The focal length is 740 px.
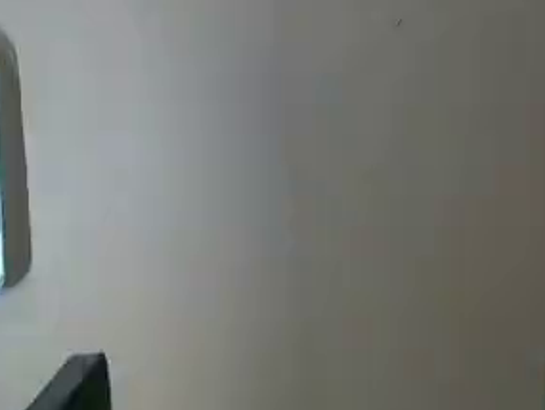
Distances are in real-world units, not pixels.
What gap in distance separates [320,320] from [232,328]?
0.08m

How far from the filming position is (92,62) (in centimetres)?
66.4

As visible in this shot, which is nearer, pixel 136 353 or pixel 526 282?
pixel 526 282

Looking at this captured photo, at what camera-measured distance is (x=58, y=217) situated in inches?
27.96

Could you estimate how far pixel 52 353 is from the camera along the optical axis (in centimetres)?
74.9

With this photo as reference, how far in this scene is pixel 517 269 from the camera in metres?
0.65

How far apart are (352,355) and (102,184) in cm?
27.5

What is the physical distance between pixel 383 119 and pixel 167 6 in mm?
210

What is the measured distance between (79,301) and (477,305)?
365 millimetres

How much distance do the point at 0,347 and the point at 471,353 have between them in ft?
1.44

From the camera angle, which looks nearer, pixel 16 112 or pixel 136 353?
pixel 16 112

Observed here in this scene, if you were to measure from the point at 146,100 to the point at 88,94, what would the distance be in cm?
5.2

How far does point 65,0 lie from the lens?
2.144ft

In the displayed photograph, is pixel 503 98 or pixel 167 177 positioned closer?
pixel 503 98

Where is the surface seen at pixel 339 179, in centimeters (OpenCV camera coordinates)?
(6.0, -2.3, 65.5)

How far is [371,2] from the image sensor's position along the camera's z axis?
60.8 cm

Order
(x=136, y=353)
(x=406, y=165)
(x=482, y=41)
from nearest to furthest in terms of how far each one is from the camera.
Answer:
(x=482, y=41)
(x=406, y=165)
(x=136, y=353)

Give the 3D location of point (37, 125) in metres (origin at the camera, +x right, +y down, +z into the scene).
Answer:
(-0.207, -0.073, 0.689)

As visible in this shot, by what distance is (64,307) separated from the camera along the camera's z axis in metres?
0.73

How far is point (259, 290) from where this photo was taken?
2.285ft

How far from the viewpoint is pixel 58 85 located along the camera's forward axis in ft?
2.22

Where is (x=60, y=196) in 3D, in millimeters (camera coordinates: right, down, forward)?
(-189, -10, 704)

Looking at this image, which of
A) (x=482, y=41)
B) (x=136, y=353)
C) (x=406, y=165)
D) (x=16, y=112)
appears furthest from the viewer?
(x=136, y=353)
